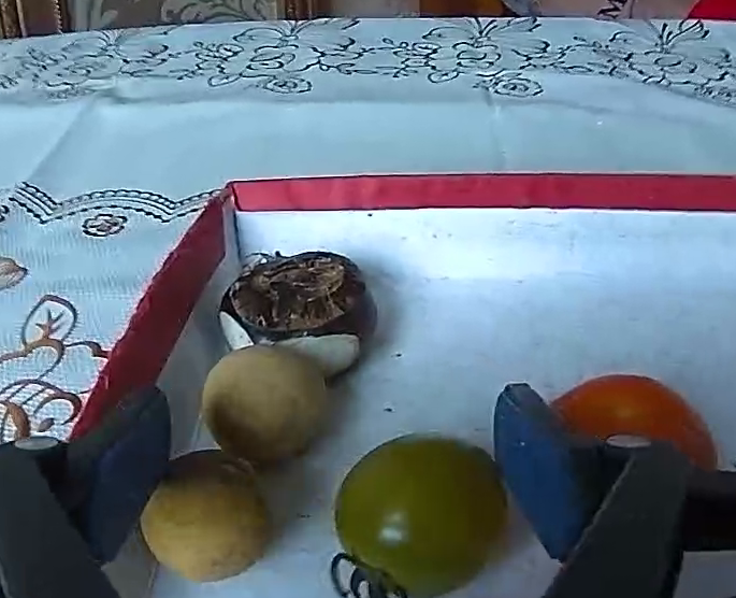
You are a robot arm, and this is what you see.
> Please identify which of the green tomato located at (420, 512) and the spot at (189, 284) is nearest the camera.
The green tomato located at (420, 512)
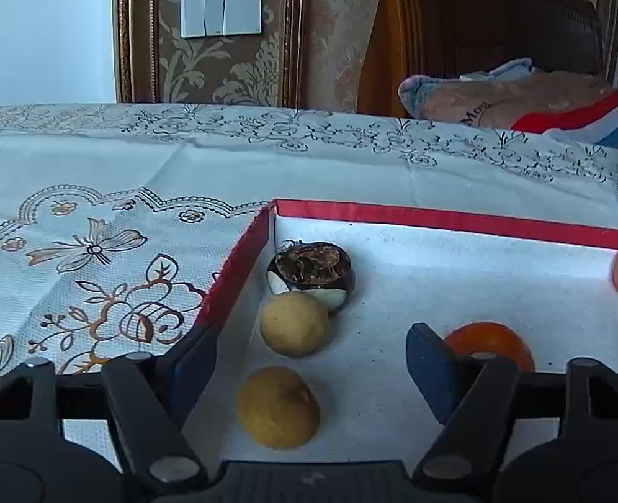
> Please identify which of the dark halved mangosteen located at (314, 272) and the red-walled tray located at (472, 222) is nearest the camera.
The dark halved mangosteen
